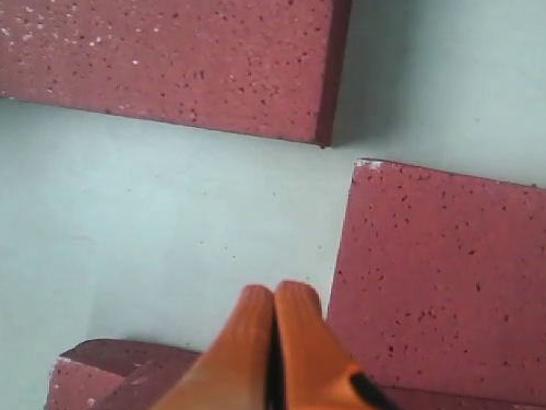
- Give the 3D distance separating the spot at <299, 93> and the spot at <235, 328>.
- 14.7 cm
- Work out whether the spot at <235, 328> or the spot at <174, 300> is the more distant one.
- The spot at <174, 300>
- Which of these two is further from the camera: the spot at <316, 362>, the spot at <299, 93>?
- The spot at <299, 93>
